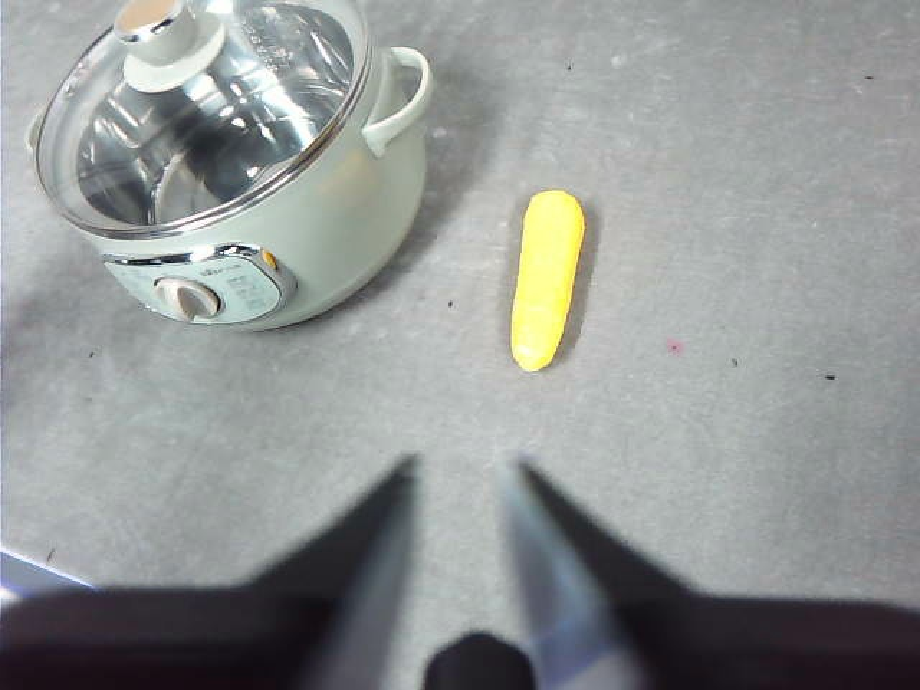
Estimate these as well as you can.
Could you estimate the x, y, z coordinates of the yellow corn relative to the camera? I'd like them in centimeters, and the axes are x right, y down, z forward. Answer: 5.5, -8.3, 43.2
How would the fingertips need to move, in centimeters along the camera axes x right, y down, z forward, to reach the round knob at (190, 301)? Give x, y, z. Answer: -17.5, -5.6, 28.0
